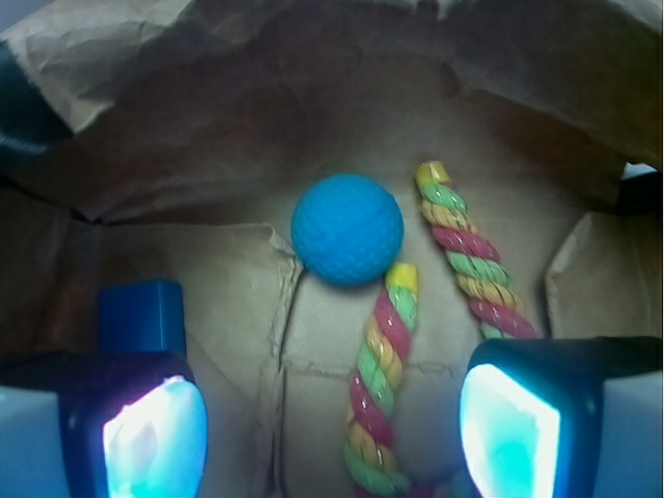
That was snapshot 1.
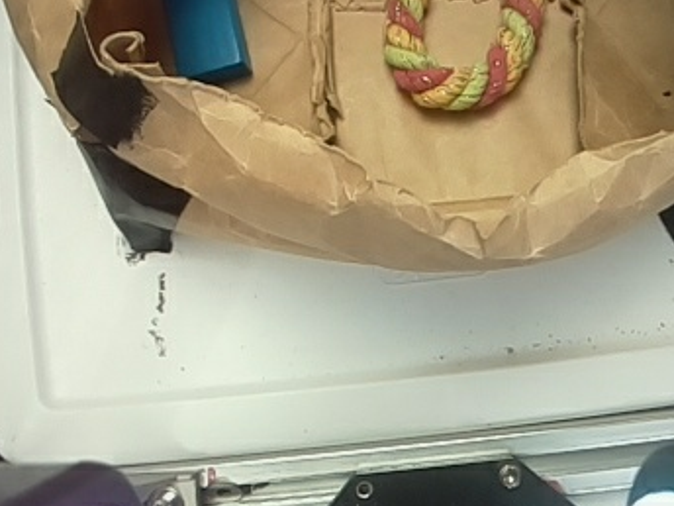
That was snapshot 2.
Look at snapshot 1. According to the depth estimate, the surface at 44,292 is thirteen centimetres from the camera.
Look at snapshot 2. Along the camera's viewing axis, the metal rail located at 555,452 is twenty-seven centimetres out.
